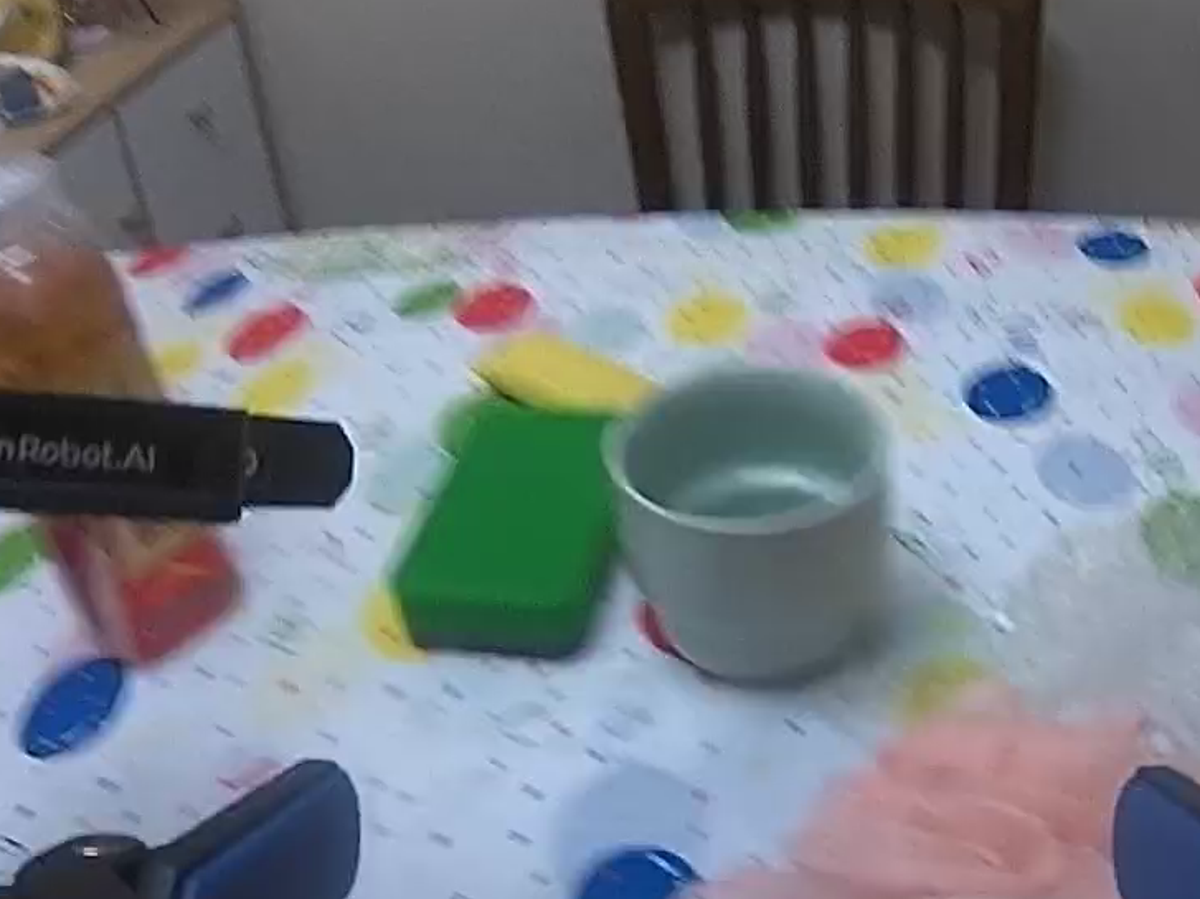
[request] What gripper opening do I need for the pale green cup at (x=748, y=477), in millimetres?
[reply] roughly 81 mm
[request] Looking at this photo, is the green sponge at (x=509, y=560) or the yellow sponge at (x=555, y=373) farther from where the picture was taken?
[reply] The yellow sponge, it's more distant.
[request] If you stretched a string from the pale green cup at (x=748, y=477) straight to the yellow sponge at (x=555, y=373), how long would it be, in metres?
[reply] That's roughly 0.142 m.
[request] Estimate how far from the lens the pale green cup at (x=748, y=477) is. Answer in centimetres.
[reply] Maybe 43.1 cm.
